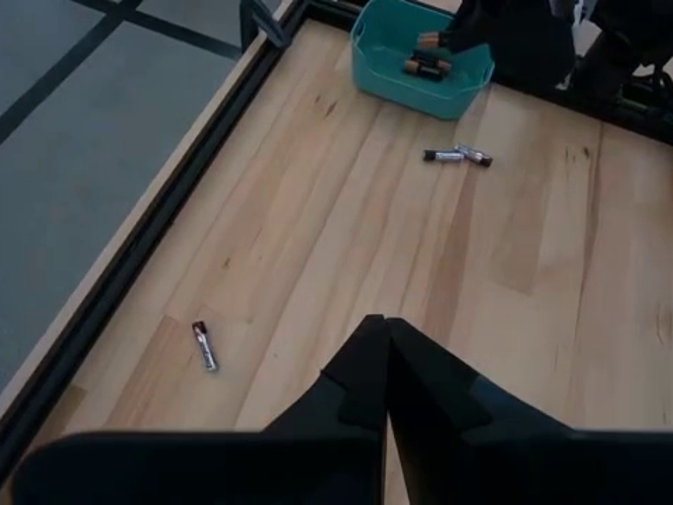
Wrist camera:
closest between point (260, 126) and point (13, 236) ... point (260, 126)
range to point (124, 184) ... 1396 millimeters
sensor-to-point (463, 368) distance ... 75 millimeters
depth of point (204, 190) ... 446 millimeters
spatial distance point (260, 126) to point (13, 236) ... 1167 millimeters
